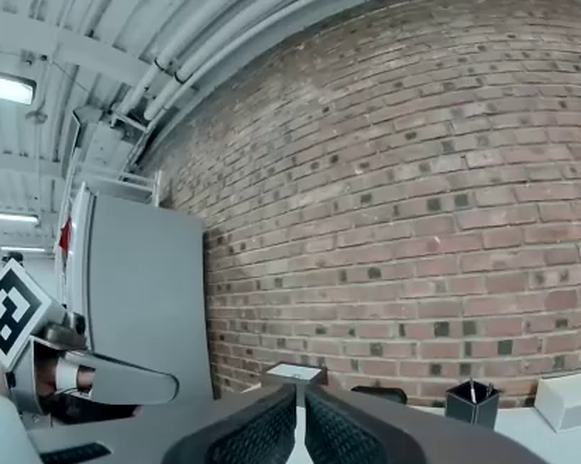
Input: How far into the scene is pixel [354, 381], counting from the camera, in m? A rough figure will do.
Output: Roughly 0.55 m.
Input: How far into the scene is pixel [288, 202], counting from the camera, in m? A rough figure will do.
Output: Roughly 0.83 m.
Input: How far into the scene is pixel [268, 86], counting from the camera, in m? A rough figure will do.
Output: Roughly 1.06 m.
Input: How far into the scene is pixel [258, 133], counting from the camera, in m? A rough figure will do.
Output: Roughly 1.02 m.
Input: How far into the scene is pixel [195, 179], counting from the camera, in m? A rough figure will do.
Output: Roughly 1.27 m.
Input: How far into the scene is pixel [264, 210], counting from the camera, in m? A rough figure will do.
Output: Roughly 0.90 m.
